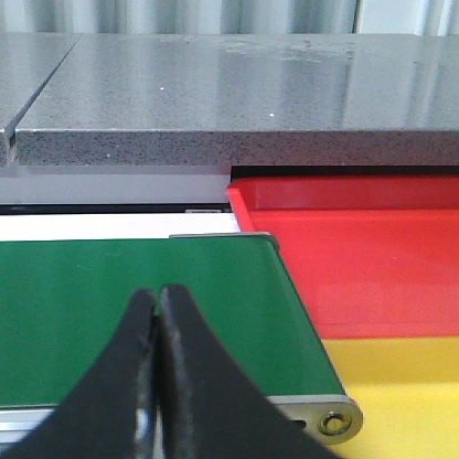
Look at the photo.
range to the red tray located at <388, 255> from gripper tips:
0.429 meters
fingertip-to-yellow tray located at <433, 397> lateral offset:
right 0.167 meters
the yellow tray located at <433, 397> camera depth:
0.340 meters
